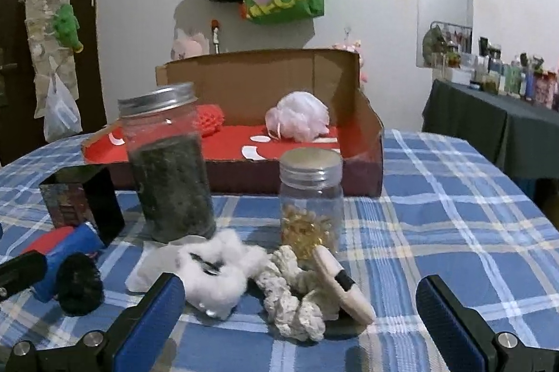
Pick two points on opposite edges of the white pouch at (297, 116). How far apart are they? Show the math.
True size ≈ 10.4 cm
Edge pixels: (265, 116), (329, 116)
Size in the image = 329 − 265 = 64 px
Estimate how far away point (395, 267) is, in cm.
19.8
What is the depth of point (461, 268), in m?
0.19
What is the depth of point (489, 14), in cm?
101.6
